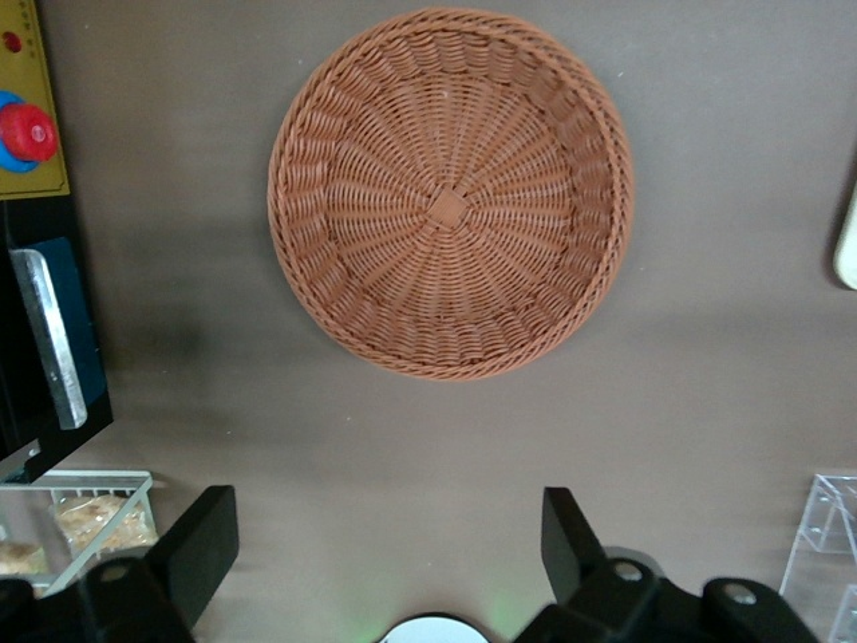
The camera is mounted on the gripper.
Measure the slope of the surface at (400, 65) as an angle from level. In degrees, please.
55 deg

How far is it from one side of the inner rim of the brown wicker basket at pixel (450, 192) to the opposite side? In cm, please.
27.4 cm

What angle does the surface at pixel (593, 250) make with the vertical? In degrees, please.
30 deg

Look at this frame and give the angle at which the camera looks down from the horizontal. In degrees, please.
70 deg

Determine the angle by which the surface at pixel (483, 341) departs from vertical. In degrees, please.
41 deg

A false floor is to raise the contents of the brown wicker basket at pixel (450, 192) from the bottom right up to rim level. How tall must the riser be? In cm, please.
4.5 cm

